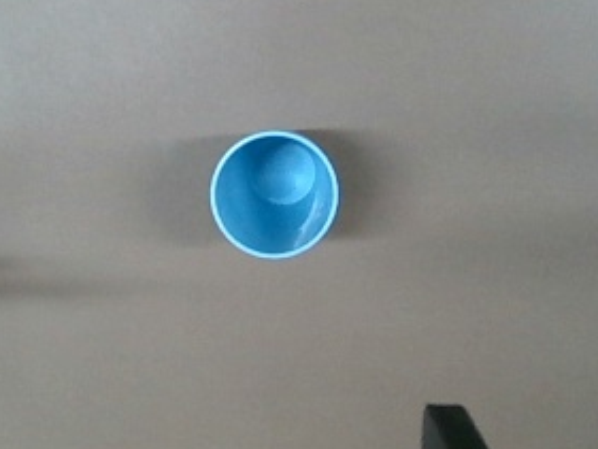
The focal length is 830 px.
depth at the point at (198, 367) (centimeters): 64.3
the point at (45, 88) / the point at (90, 384) distance (centimeters): 23.2
the point at (133, 358) depth (from camera) (centimeters): 64.3
lens-to-point at (367, 71) distance (centimeters): 59.5
